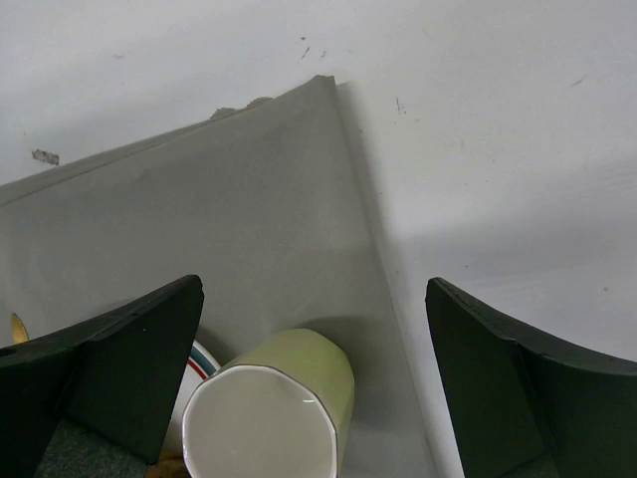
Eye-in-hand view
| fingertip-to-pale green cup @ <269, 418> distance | 15.2 centimetres |
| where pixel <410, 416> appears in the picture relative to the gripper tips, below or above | below |
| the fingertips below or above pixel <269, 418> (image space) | above |
